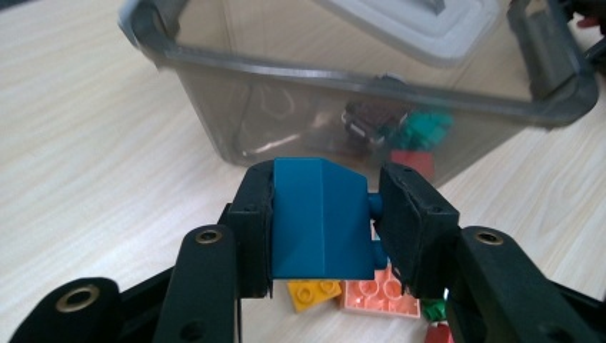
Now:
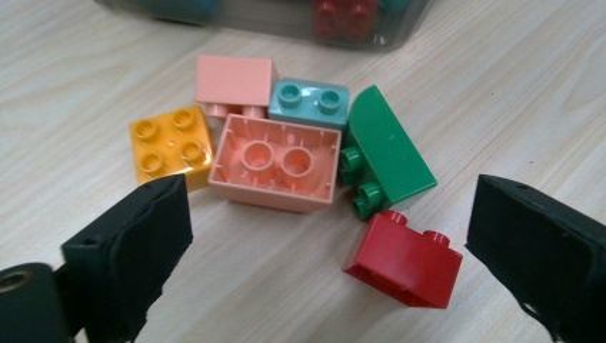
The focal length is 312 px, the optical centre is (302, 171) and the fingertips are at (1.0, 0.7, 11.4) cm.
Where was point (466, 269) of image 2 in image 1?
out of view
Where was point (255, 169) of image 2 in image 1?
[369, 297]
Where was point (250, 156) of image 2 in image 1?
[365, 287]
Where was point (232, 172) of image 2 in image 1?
[354, 298]
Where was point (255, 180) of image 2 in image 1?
[368, 303]
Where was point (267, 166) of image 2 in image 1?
[375, 293]
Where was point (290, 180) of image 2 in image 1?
[389, 302]
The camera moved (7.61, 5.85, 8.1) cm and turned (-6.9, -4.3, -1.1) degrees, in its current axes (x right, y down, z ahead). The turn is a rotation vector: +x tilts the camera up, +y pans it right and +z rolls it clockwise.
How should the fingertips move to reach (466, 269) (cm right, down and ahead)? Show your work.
Same point in image 1: out of view, so can't triangulate
Depth ≈ 13.1 cm
Right of the camera = (x - centre x) · depth / focal length = (466 - 302) · 13.1 / 312 = 6.9 cm
Down from the camera = (y - centre y) · depth / focal length = (269 - 171) · 13.1 / 312 = 4.1 cm
Offset = (right, down, depth) - fingertips = (6.9, 4.1, 13.1) - (1.0, 0.7, 11.4) = (5.9, 3.4, 1.7) cm
Would the fingertips close on that exact spot? no
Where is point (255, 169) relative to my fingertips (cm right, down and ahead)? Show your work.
Same point in image 1: (369, 297)
Lens distortion: small
Corrected for the turn = (369, 297) rotated by (6.9, 4.3, 1.1) degrees = (389, 258)
Disparity in x = 389 - 255 = 134 px
Pixels from centre = 389 - 302 = 87 px
Depth = (focal length · move right - pixels from centre · move ahead) / disparity = (312 · 7.61 - 87 · 8.1) / 134 = (2374.32 - 704.7) / 134 = 1669.62 / 134 = 12.5 cm
Right of the camera = (x - centre x) · depth / focal length = (255 - 302) · 12.5 / 312 = -1.9 cm
Down from the camera = (y - centre y) · depth / focal length = (169 - 171) · 12.5 / 312 = -0.1 cm
Offset = (right, down, depth) - fingertips = (-1.9, -0.1, 12.5) - (1.0, 0.7, 11.4) = (-2.9, -0.8, 1.1) cm
Would the fingertips close on that exact spot? maybe
